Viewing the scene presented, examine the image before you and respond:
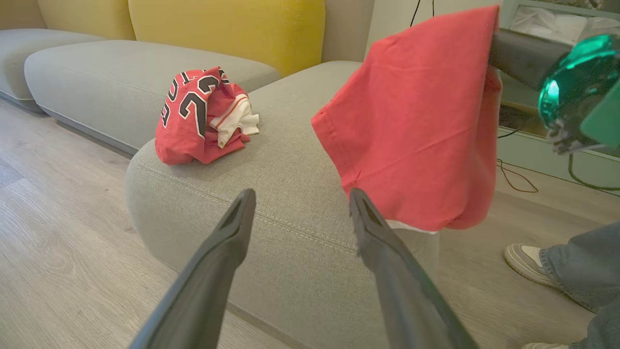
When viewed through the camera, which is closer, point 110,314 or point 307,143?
point 307,143

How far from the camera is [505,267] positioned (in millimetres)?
663

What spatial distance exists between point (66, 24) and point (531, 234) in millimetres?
3018

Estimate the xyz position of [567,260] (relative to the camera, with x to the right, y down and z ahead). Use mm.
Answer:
(653, 237, 552)

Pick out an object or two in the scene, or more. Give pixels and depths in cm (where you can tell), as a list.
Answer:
- denim trouser leg (581, 266)
- cloth (416, 121): 16.9 cm

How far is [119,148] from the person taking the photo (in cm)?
95.1

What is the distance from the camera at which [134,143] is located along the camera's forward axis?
82.5 cm

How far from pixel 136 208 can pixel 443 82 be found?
1.644ft

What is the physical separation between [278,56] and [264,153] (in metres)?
0.835

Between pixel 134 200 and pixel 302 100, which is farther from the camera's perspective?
pixel 302 100

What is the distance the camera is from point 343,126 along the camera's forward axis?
0.211m

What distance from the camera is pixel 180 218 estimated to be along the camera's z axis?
369mm

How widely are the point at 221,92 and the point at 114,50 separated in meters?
1.061

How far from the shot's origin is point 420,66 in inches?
6.35

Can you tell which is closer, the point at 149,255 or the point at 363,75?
the point at 363,75

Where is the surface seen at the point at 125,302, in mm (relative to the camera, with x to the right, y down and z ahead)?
(-419, 313, 524)

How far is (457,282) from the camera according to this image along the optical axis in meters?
0.619

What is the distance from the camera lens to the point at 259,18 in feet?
3.415
